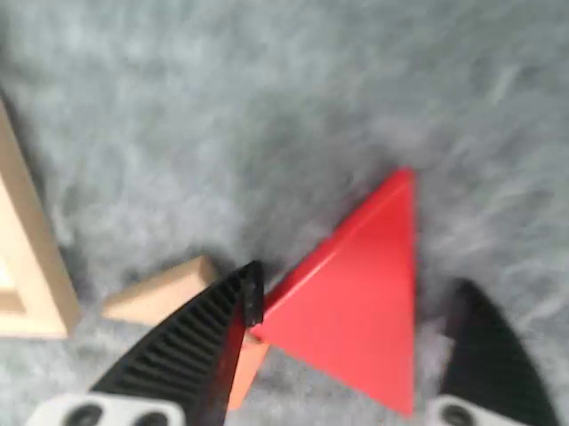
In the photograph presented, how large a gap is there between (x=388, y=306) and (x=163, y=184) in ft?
0.22

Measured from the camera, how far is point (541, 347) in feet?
0.42

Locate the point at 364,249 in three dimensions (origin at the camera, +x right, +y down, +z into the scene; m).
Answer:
(0.018, 0.009, 0.098)

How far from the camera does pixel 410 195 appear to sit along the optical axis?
92 millimetres

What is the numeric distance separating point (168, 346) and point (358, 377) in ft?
0.20

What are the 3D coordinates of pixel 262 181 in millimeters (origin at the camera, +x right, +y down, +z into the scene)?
(-8, -8, 101)

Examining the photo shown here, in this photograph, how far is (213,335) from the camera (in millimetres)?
92

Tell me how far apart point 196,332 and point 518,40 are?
0.305 feet

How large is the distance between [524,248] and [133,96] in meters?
0.10

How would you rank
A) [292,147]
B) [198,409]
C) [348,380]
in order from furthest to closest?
[348,380], [292,147], [198,409]

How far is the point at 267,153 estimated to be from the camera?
0.10 meters

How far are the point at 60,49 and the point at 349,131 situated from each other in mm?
65

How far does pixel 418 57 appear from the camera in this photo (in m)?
0.08

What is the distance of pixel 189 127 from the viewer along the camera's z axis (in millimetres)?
94

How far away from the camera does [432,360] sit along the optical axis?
13.6 centimetres

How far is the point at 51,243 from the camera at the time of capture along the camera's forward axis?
0.362ft

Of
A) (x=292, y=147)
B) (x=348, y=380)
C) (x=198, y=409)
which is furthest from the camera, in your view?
(x=348, y=380)

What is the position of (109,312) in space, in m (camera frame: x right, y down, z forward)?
(-0.055, 0.030, 0.121)

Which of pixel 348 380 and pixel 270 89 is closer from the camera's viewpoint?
pixel 270 89

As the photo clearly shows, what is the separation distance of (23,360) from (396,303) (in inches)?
5.48

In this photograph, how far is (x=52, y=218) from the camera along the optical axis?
109mm

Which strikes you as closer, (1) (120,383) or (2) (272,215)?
(1) (120,383)
